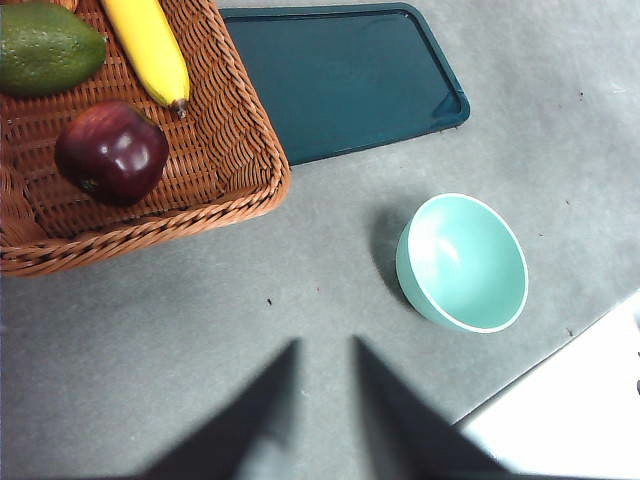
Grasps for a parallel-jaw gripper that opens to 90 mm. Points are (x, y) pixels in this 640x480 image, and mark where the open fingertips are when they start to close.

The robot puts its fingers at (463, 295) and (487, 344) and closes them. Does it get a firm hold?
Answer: Yes

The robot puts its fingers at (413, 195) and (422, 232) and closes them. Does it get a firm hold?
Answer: Yes

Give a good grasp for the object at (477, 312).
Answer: [[399, 192], [439, 238]]

